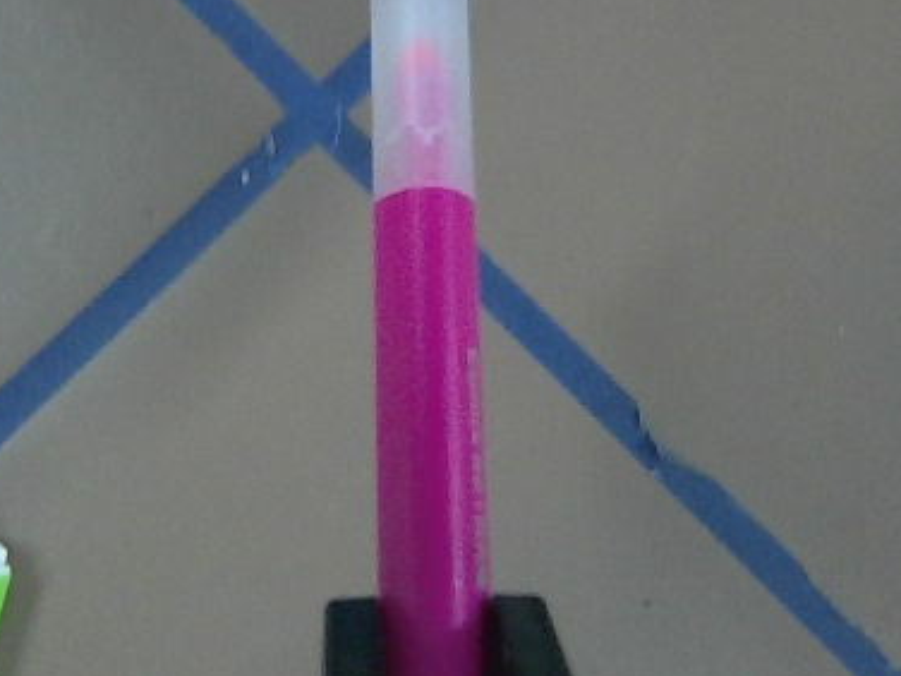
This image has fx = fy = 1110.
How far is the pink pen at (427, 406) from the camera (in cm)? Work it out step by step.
Actual span: about 1.4 cm
Edges: (380, 408), (480, 404)
Span in pixels = sqrt((480 - 380)^2 + (408 - 404)^2) = 100 px
Depth = focal length * actual span / span in pixels = 1110 * 1.4 / 100 = 15.5 cm
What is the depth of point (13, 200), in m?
0.26
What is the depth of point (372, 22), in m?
0.18
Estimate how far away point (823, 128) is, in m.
0.27
